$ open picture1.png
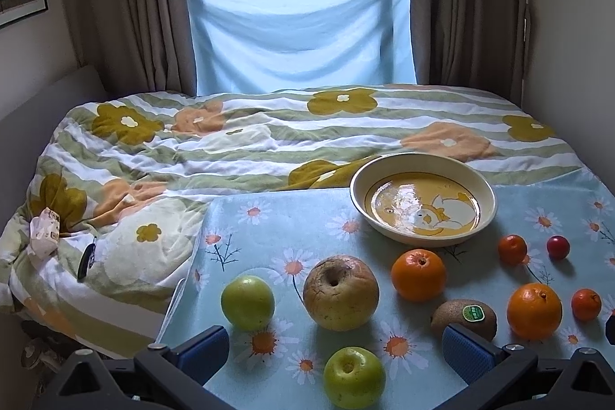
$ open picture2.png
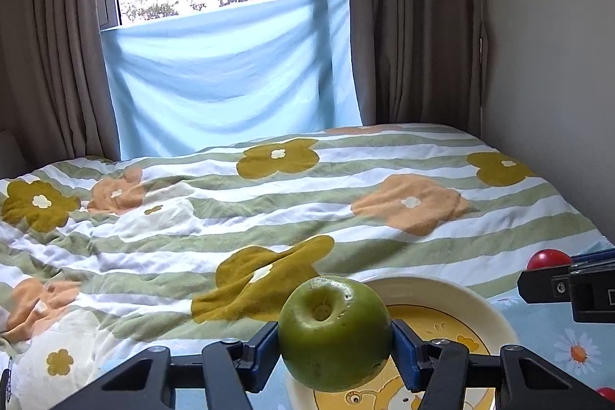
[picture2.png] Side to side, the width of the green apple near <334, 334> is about 5 cm.
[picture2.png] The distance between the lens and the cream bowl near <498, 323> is 27 cm.
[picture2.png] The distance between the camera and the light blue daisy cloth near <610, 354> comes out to 26 cm.
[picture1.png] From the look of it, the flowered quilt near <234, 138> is 105 cm from the camera.
